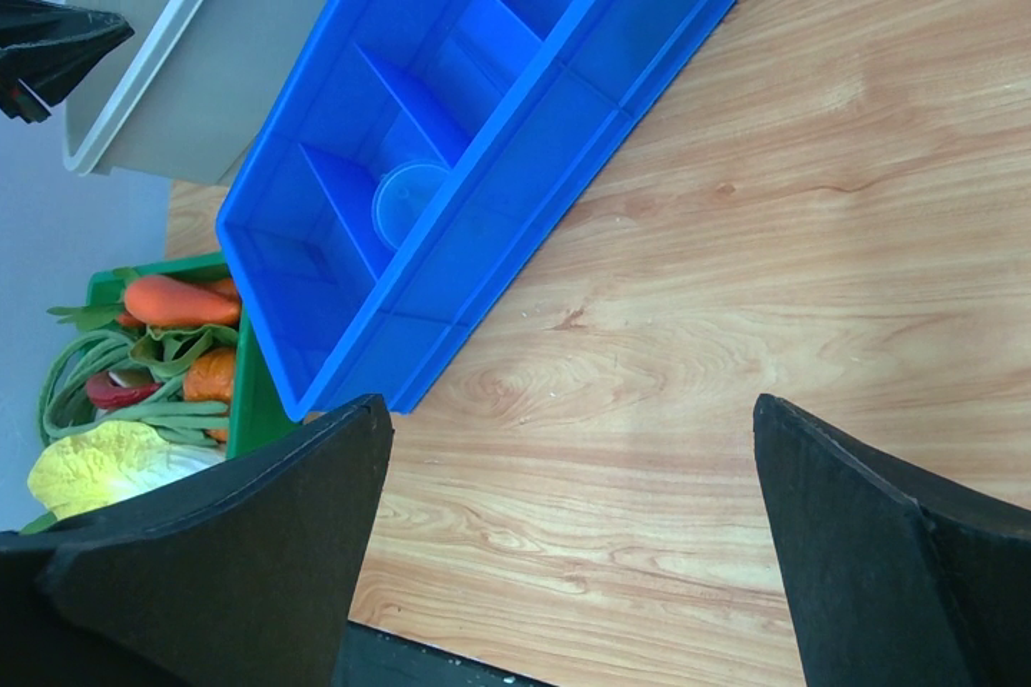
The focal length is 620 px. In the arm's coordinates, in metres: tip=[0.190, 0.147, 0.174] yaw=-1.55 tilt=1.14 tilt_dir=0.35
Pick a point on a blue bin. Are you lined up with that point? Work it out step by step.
Blue bin: pixel (461, 106)
Where the gripper would land, going straight down: (774, 424)
Gap right in the image ≈ -0.198 m
Gap up in the image ≈ 0.222 m
Image right, in the arm's axes = (cos(yaw), sin(yaw)) = (cos(-1.55), sin(-1.55)) = (0.021, -1.000)
Image up, in the arm's axes = (-sin(yaw), cos(yaw)) = (1.000, 0.021)
Move = gap right × image right + gap up × image up = -0.198 × (0.021, -1.000) + 0.222 × (1.000, 0.021) = (0.218, 0.203) m
Goal = tip + move = (0.190, 0.147) + (0.218, 0.203) = (0.408, 0.350) m
Distance to move = √(0.218² + 0.203²) = 0.298 m
Lined up (within 0.02 m)? 0.298 ≥ 0.02, so no
